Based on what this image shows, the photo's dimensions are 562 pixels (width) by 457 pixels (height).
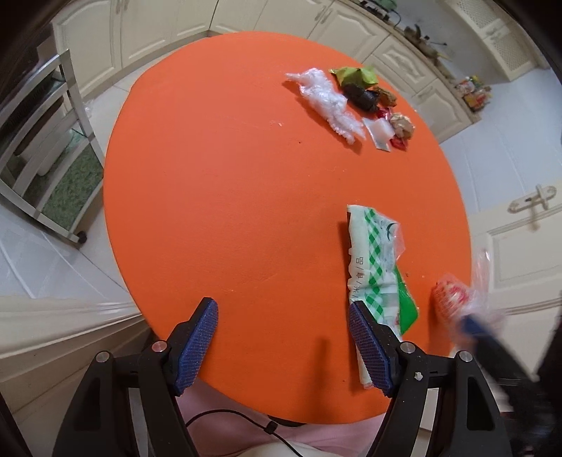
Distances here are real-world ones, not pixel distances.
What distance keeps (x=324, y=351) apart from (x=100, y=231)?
32.85 inches

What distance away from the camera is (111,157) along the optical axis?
11.3 cm

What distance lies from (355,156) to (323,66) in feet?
0.60

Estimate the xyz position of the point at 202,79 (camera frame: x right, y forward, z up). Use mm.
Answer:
(-77, 157, 162)

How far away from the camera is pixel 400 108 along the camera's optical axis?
0.32 meters

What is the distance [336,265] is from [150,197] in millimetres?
140

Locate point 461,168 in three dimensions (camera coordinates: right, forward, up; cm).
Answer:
(107.6, 91.4, 46.4)

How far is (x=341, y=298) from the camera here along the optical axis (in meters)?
0.16

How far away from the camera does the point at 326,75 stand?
0.776ft

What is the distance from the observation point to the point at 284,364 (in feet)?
0.42

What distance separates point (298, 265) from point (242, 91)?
0.553 feet

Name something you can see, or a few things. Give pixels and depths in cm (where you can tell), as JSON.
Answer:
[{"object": "metal rack", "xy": [46, 148]}, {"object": "door", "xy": [526, 228]}, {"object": "round orange table", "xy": [228, 197], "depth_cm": 14.1}, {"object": "green wrapper", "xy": [355, 75], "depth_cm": 21.4}, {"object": "small white packet", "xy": [379, 131], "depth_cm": 22.0}, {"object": "flat green-and-white checked wrapper", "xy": [375, 266], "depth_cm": 15.5}]

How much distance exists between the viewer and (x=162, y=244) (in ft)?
0.39

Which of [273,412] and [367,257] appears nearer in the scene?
[273,412]

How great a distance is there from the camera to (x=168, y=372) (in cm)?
6.5

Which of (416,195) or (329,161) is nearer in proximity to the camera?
(329,161)

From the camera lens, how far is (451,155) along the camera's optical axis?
1.03 metres

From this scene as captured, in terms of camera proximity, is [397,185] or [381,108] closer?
[397,185]
